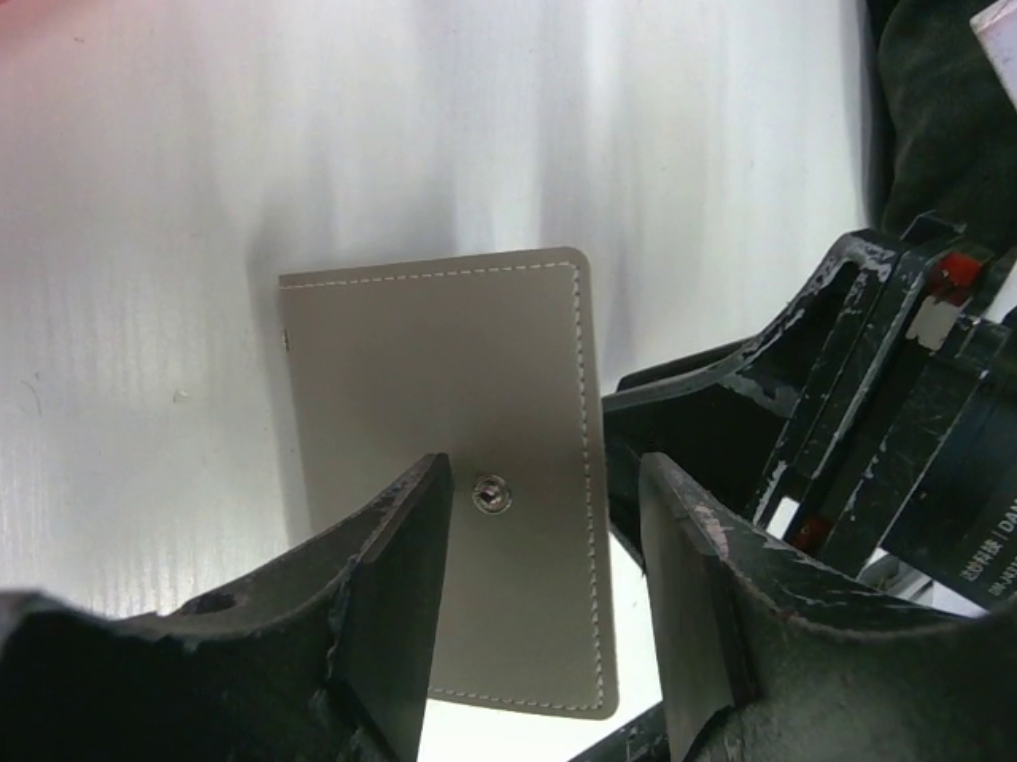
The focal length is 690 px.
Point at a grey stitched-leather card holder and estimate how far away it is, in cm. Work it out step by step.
Pixel: (440, 348)
Endpoints: (432, 261), (472, 704)
Span in the image = sqrt((472 - 432)**2 + (704 - 261)**2) = 445 px
Real span ~ 10.2 cm
Depth = focal length * real span / span in the image = 690 * 10.2 / 445 = 15.8 cm
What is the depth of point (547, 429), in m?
0.142
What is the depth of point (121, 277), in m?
0.148
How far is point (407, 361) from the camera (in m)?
0.147
